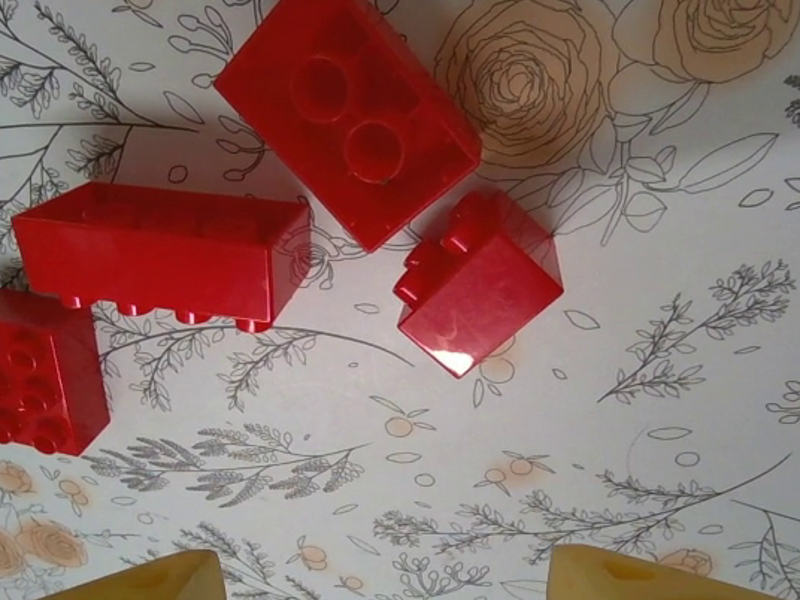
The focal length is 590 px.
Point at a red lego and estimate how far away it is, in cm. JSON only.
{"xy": [32, 352], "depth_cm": 16.9}
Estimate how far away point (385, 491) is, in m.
0.199
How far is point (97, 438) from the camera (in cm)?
21.2
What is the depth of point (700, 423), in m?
0.163
